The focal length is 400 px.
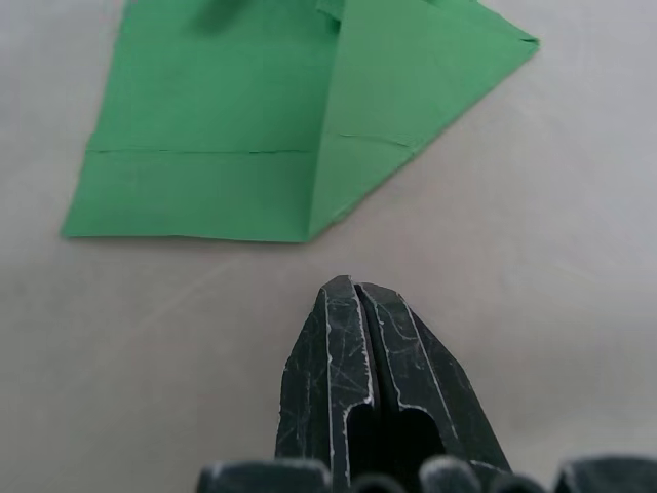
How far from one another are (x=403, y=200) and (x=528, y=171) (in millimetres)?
41

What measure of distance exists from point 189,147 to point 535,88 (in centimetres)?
12.0

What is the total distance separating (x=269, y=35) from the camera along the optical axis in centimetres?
15.0

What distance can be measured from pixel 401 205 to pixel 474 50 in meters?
0.065

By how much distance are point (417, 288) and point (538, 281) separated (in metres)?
0.034

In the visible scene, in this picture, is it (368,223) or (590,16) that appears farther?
(590,16)

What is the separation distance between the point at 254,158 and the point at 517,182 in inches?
3.26

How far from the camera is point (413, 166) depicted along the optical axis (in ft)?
0.415

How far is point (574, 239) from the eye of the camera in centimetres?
11.6

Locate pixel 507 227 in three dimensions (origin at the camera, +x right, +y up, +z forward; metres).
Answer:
(0.052, 0.005, 0.118)

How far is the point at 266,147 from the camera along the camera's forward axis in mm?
130

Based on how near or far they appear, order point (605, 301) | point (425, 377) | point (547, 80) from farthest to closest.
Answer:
point (547, 80) > point (605, 301) > point (425, 377)

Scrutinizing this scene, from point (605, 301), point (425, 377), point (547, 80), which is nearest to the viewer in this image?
point (425, 377)

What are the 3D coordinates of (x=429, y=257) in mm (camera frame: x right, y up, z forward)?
(29, -4, 116)

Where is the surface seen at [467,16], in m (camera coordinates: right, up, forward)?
(0.049, 0.082, 0.143)

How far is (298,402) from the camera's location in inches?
2.37

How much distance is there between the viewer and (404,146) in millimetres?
127

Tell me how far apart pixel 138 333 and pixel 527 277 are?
113 millimetres

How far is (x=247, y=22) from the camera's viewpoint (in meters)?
0.154

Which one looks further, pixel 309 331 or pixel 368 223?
pixel 368 223

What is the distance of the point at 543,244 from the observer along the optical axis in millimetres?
115

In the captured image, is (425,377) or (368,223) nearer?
(425,377)

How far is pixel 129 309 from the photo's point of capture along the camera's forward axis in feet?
0.397
